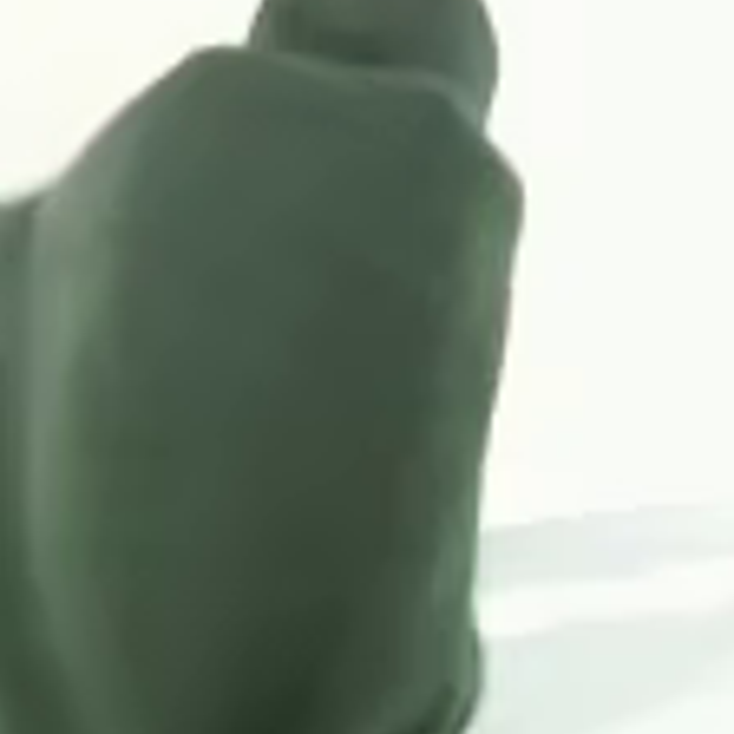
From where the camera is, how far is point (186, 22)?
1.190ft

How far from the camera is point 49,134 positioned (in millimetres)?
372

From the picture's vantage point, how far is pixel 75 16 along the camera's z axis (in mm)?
371

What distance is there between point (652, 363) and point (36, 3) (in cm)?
17.3

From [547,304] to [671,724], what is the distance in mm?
93

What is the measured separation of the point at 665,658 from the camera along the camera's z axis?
12.59 inches

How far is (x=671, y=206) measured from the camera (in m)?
0.326

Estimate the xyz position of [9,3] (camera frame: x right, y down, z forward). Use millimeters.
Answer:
(-88, -90, 377)

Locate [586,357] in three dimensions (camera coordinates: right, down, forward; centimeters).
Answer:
(4.6, -0.2, 32.9)

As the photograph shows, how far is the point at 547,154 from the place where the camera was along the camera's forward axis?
13.20 inches

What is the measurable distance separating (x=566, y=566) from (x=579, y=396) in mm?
36

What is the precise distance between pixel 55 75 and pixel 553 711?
19.2 centimetres

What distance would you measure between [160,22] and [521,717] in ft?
0.596

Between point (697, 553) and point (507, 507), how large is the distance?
0.133 ft

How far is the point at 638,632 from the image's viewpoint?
0.322m

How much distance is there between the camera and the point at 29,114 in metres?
0.374

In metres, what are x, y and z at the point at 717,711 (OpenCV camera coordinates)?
(0.072, 0.071, 0.316)

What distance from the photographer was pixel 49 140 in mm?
372
